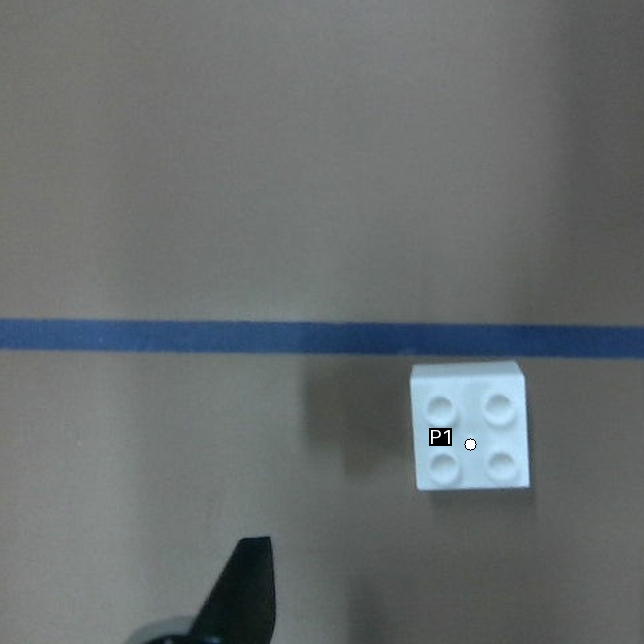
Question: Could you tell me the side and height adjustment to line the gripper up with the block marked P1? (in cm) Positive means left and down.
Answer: [-0.5, -2.1]

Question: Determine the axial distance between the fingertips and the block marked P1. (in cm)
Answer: 2.0

